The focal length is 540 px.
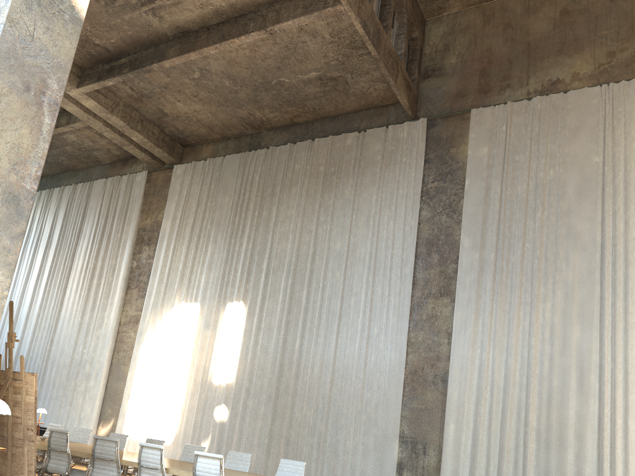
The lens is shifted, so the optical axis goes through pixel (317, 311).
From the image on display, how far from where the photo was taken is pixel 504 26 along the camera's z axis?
12.1 meters

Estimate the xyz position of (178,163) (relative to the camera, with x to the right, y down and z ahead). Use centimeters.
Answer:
(-412, -440, 1615)

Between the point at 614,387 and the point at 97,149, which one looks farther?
the point at 97,149

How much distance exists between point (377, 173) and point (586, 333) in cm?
571

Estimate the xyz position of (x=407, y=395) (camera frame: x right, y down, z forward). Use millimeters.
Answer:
(1781, 1660, 10832)

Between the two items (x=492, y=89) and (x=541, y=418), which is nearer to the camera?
(x=541, y=418)

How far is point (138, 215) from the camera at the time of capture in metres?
16.2

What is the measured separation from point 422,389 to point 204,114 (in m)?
9.26

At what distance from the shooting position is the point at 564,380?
937cm

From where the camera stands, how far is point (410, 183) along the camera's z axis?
12.0 metres

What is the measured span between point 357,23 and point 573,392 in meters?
7.59

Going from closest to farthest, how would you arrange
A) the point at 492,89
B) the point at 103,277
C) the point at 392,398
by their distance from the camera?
the point at 392,398 → the point at 492,89 → the point at 103,277

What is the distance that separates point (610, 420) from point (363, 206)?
21.6 ft

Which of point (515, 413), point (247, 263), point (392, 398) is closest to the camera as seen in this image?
point (515, 413)

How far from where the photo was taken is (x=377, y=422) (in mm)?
10817

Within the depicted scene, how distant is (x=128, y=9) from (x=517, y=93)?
27.0 ft

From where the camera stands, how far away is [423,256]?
11492 millimetres

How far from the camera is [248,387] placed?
12.5 meters

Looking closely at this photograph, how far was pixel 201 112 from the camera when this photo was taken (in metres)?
14.4

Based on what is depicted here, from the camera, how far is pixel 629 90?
10210 mm

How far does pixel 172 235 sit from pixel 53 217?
18.9 ft

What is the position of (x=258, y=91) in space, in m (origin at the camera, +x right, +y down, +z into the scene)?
(-1.42, -5.33, 13.19)
